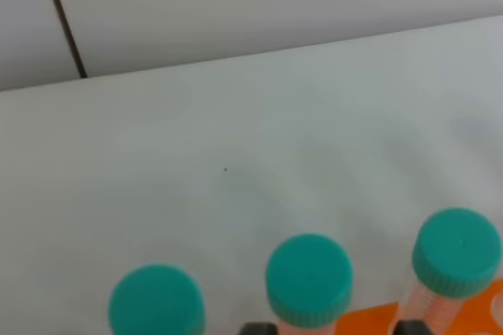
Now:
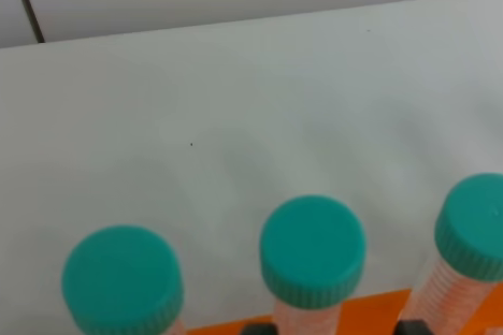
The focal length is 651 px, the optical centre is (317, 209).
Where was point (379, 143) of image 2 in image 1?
[373, 164]
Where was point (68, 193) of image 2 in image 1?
[92, 221]
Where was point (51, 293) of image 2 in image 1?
[81, 313]
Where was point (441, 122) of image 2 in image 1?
[429, 143]
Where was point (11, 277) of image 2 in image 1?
[44, 300]
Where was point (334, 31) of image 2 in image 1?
[329, 60]
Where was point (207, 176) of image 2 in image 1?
[217, 201]
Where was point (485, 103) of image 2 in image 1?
[469, 123]
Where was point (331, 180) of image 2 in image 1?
[329, 201]
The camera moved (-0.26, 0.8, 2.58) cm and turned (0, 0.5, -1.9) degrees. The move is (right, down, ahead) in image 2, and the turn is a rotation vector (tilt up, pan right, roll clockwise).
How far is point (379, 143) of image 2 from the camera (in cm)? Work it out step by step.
In image 1: (373, 164)
Lens distortion: small
With the camera's turn undone = (373, 164) rotated by (0, -0.5, 1.9) degrees = (369, 166)
Shift in y = 166 − 143 = 23 px
Pixels from centre = 166 − 209 = -43 px
Depth = (focal length × move down − pixels from centre × move ahead) ÷ shift = (651 × 0.8 − (-43) × 2.58) ÷ 23 = (520.8 − (-110.94)) ÷ 23 = 631.74 ÷ 23 = 27.5 cm
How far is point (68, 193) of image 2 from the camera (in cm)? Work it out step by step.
In image 1: (92, 221)
Lens distortion: small
With the camera's turn undone = (92, 221) rotated by (0, -0.5, 1.9) degrees = (85, 213)
Shift in y = 213 − 193 = 20 px
Pixels from centre = 213 − 209 = 4 px
Depth = (focal length × move down − pixels from centre × move ahead) ÷ shift = (651 × 0.8 − 4 × 2.58) ÷ 20 = (520.8 − 10.32) ÷ 20 = 510.48 ÷ 20 = 25.5 cm
